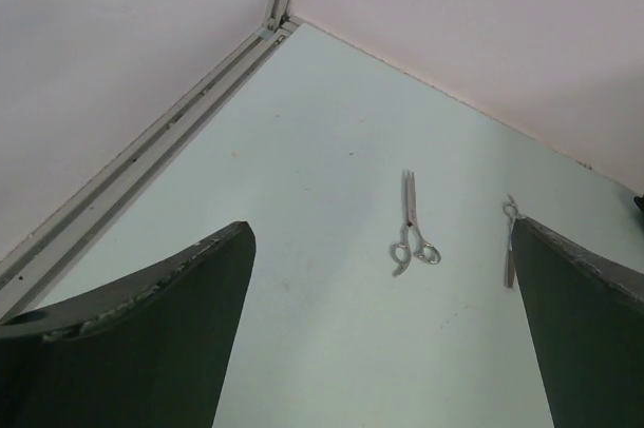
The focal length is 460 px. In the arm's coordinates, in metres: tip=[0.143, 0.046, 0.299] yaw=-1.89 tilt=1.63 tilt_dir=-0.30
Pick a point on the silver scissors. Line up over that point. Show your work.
Silver scissors: pixel (424, 253)
Going straight down, the gripper lands: below the picture
Offset right in the picture ≈ 0.166 m
Offset up in the picture ≈ 0.220 m
Picture right, in the arm's axes = (cos(yaw), sin(yaw)) = (cos(-1.89), sin(-1.89)) = (-0.314, -0.949)
Picture up, in the arm's axes = (-sin(yaw), cos(yaw)) = (0.949, -0.314)
Move = offset right · picture right + offset up · picture up = 0.166 · (-0.314, -0.949) + 0.220 · (0.949, -0.314) = (0.157, -0.227) m
Target = tip + move = (0.143, 0.046) + (0.157, -0.227) = (0.300, -0.181) m
Distance to move = √(0.157² + (-0.227)²) = 0.276 m
Lined up already (within 0.02 m)? 0.276 ≥ 0.02, so no
